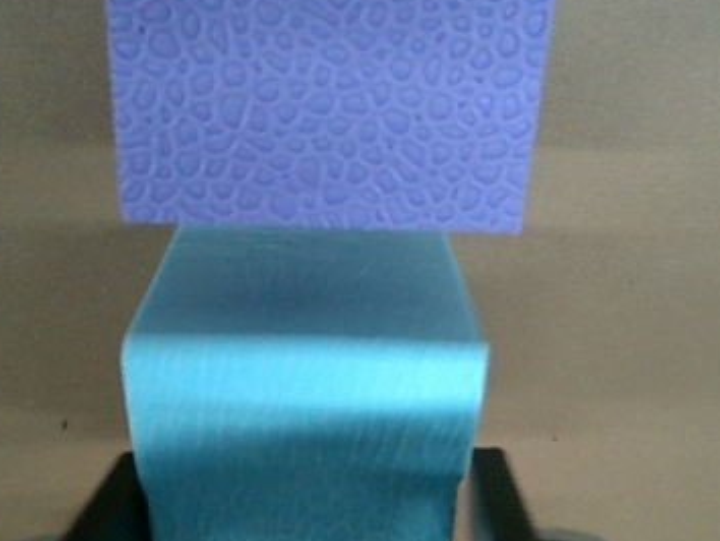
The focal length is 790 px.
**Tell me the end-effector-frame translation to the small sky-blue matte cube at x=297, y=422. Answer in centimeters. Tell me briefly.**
Go 0.0 cm left, 2.8 cm up and 3.2 cm back.

